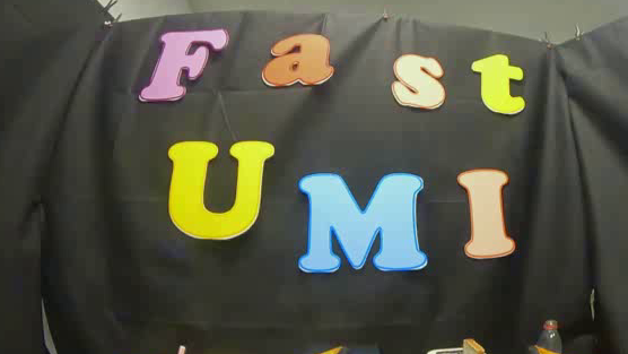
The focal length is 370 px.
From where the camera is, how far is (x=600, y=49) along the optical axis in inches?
35.83

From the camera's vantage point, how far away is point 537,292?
0.876m

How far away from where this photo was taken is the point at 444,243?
960 millimetres

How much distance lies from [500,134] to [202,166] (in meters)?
0.936

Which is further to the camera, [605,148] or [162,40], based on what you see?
[162,40]

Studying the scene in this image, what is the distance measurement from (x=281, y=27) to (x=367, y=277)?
1015mm

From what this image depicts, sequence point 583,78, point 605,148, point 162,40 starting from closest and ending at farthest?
point 605,148, point 583,78, point 162,40

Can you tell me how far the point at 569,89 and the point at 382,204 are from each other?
0.830 metres

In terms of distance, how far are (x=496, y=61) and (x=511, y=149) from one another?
420 mm

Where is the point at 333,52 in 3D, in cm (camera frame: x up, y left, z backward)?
(48.3, -4.0, -121.2)

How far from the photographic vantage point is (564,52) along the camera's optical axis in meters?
1.117

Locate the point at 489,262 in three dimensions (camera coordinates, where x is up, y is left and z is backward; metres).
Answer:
(-0.281, -0.488, -0.935)

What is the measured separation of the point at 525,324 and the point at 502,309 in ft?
0.308

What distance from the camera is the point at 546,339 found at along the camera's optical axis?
570mm

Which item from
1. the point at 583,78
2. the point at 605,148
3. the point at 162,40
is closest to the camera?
the point at 605,148

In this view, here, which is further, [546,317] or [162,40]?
[162,40]

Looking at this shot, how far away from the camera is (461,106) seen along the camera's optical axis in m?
1.124

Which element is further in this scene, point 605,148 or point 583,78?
point 583,78

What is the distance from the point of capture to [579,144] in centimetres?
94.4

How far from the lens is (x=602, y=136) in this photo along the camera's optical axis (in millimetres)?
849

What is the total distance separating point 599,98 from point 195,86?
1.310 m

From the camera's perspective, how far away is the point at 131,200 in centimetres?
103.9

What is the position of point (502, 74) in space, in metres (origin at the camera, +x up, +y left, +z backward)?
(0.447, -0.645, -1.170)
